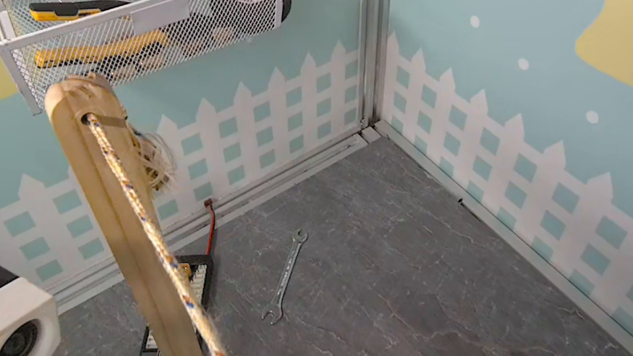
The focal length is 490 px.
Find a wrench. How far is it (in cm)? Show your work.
Pixel: (270, 315)
Opposite edges: (269, 323), (305, 233)
Size in the image = sqrt((305 - 269)^2 + (323 - 233)^2) = 97 px
Physical size ≈ 12.6 cm
Depth = focal length * physical size / size in the image = 490 * 12.6 / 97 = 63.6 cm
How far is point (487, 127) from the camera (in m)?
0.685
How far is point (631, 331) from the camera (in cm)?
59.8
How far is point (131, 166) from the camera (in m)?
0.232
